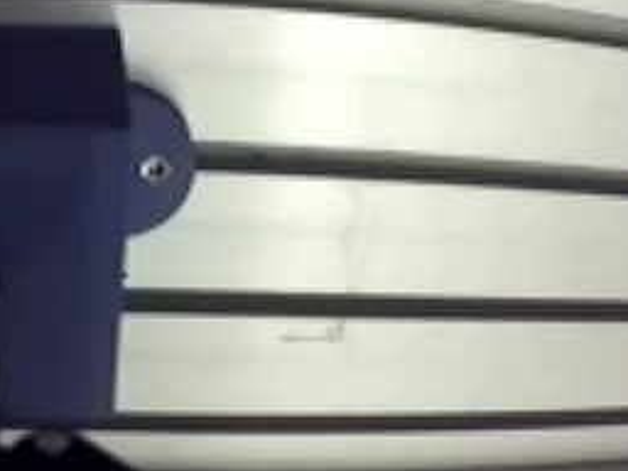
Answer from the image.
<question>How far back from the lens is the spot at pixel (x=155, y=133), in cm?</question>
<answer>25.0 centimetres</answer>
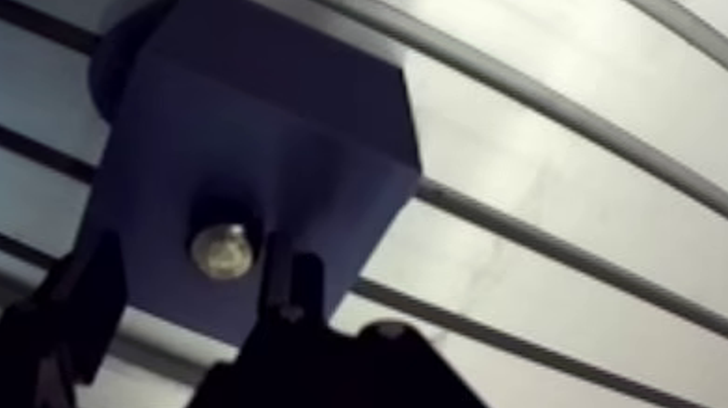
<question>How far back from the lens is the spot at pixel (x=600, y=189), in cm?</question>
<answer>25.9 centimetres</answer>
